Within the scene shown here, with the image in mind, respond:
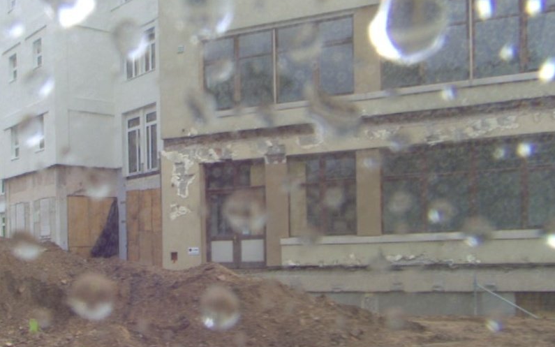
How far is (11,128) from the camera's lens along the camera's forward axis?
3761 cm

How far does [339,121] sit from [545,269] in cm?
714

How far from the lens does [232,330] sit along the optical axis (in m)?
11.4

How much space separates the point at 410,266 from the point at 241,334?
11.2m

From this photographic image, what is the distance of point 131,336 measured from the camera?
11455 mm

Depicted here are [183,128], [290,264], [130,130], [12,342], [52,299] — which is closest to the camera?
[12,342]

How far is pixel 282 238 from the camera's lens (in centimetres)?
2279

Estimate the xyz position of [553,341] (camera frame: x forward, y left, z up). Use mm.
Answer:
(13088, -4844, -2905)

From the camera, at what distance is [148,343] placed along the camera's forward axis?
1135 centimetres

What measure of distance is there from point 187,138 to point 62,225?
12.6 m

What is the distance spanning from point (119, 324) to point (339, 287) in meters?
11.2

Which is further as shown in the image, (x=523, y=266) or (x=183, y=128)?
(x=183, y=128)

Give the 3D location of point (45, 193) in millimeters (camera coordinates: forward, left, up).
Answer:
(34771, 12082, -842)

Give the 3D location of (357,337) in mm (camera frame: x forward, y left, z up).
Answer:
(11624, -1318, -2629)

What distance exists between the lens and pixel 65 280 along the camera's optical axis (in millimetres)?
13616

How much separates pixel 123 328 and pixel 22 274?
3364 millimetres

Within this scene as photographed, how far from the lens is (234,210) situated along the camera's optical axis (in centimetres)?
2361

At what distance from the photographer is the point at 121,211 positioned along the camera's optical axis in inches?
1406

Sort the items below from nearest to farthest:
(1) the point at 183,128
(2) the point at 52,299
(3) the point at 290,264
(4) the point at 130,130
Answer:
(2) the point at 52,299, (3) the point at 290,264, (1) the point at 183,128, (4) the point at 130,130

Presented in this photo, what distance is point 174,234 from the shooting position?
2381 cm

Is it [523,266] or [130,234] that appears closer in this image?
[523,266]

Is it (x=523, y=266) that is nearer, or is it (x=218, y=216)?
(x=523, y=266)

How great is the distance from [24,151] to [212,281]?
26.8m
